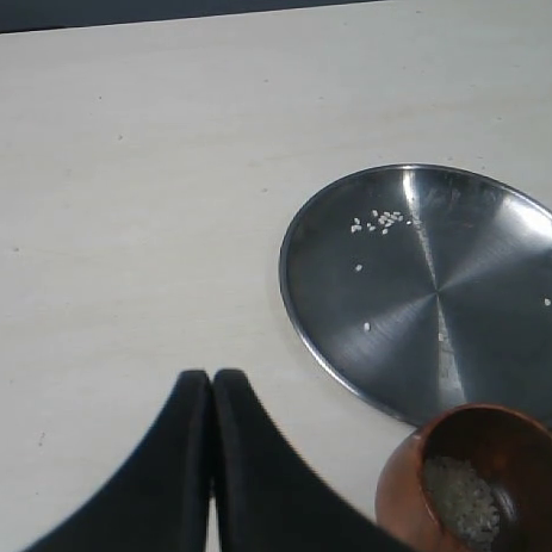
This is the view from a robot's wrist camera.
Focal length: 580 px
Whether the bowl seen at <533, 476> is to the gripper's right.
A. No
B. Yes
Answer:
B.
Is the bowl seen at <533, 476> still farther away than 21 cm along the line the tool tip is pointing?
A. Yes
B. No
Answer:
B.
